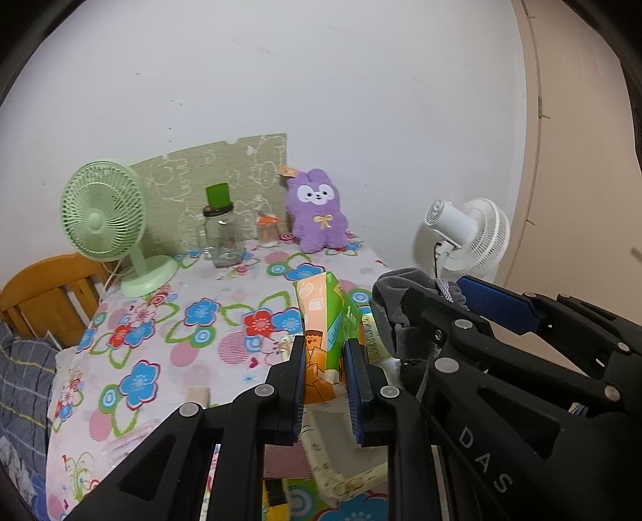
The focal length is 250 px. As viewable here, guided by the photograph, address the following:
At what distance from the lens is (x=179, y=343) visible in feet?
1.136

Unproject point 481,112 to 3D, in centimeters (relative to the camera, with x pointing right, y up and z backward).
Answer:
(59.4, 63.1, -62.7)

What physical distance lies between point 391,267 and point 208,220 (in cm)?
65.0

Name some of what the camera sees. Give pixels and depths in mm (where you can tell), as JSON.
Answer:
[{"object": "pouch", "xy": [397, 297], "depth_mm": 131}, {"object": "small orange-lidded jar", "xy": [268, 231], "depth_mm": 585}, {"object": "purple plush bunny", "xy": [317, 213], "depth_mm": 559}, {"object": "green desk fan", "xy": [104, 221]}, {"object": "floral cloth", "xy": [161, 341], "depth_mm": 348}]

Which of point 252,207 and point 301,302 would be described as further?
point 252,207

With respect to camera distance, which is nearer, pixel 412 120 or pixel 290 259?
pixel 290 259

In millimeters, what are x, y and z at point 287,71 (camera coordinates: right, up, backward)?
(-90, 520, -448)

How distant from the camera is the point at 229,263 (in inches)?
21.06

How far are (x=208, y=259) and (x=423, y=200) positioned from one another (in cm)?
70.0

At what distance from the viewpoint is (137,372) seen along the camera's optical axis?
0.288 m

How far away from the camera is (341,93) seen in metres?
0.517

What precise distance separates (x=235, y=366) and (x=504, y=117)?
1234 mm

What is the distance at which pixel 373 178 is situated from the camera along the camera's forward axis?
2.242 feet

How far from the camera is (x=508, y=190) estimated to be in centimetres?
84.2

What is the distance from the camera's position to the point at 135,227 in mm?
371

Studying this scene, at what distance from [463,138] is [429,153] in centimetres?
18.3

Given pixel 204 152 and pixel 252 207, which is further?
pixel 252 207

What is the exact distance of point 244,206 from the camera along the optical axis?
0.617 m
